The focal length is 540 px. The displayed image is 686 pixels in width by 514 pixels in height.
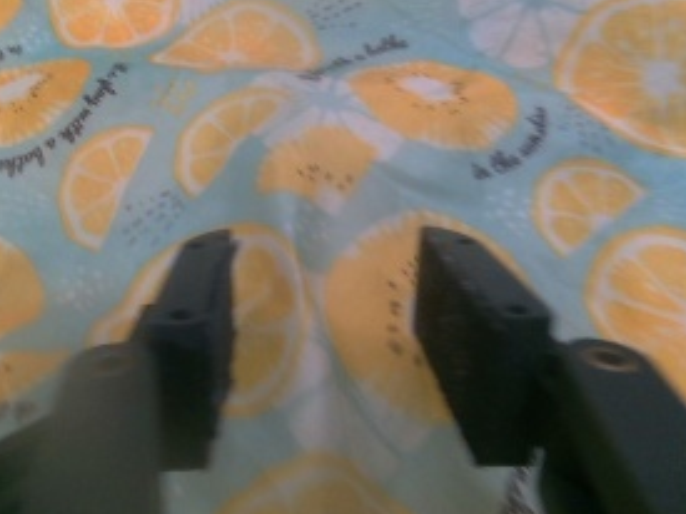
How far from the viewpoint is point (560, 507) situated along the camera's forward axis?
0.071 meters

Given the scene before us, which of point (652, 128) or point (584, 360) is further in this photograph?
point (652, 128)

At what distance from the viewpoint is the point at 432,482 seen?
0.092m

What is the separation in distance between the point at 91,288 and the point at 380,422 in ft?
0.254

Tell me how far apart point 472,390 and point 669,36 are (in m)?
0.146

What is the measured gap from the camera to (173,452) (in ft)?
0.256

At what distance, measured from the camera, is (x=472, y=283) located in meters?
0.082

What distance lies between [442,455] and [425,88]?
109 mm

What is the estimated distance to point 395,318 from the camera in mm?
125

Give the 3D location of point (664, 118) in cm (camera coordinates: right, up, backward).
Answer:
(8.9, 3.9, -16.2)

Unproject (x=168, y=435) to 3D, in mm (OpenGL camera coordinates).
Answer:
(-25, -26, -77)

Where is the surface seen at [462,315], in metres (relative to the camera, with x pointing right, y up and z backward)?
(0.017, -0.009, -0.083)

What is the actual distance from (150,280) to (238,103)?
6.5 cm

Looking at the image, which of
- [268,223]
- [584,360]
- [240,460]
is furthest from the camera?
[268,223]

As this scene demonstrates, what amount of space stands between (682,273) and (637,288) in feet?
0.040

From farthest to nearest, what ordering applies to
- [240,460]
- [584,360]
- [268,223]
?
[268,223] → [240,460] → [584,360]

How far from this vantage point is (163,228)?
13.9cm

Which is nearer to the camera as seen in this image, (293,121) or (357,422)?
(357,422)

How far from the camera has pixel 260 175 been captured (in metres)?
0.147

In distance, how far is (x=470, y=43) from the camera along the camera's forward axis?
174 mm

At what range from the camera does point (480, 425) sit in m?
0.080

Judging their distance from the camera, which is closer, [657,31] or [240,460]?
[240,460]

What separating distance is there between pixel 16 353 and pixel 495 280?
11.0 cm
